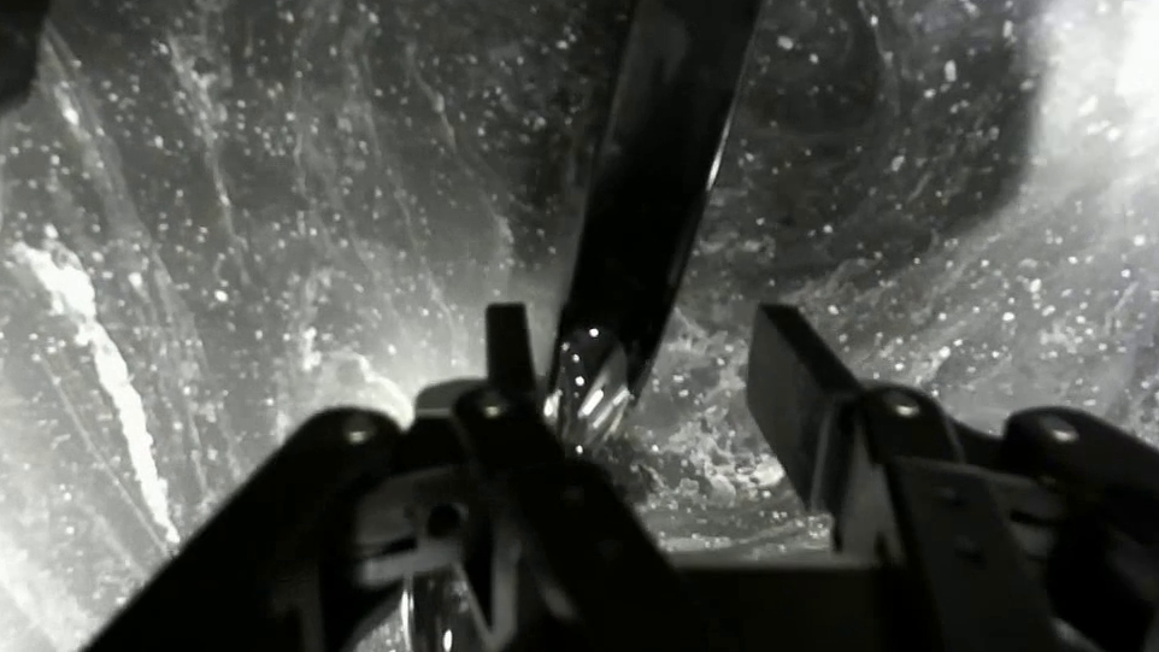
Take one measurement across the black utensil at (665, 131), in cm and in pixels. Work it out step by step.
Real span ≈ 2.1 cm
Opposite edges: (608, 117), (720, 146)
Span in pixels = √((720 − 608)² + (146 − 117)²) = 116 px
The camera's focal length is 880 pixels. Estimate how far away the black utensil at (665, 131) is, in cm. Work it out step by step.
Depth = focal length × real span / span in pixels = 880 × 2.1 / 116 = 15.9 cm
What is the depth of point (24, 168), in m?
0.189
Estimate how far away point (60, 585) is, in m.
0.257
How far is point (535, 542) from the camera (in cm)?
9.0
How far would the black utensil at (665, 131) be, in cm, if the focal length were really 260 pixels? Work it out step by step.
Depth = focal length × real span / span in pixels = 260 × 2.1 / 116 = 4.7 cm
